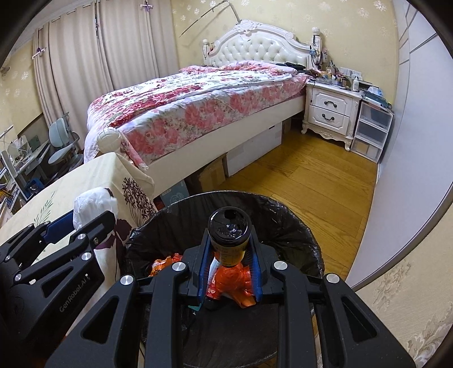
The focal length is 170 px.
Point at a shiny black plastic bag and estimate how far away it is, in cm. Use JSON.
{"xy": [228, 336], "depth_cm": 16.5}
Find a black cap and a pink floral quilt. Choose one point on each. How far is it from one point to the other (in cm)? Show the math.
Black cap: at (228, 225), depth: about 9.2 cm
Pink floral quilt: at (159, 115), depth: about 60.0 cm
Difference across the image: about 41.5 cm
Depth difference = 60.0 - 9.2 = 50.8 cm
Distance = sqrt(difference across the image^2 + depth difference^2) = sqrt(41.5^2 + 50.8^2) = 65.6 cm
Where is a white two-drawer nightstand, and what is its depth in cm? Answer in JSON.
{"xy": [331, 106], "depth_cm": 121.3}
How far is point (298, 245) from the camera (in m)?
0.224
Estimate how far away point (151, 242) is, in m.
0.254
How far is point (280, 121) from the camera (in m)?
1.256
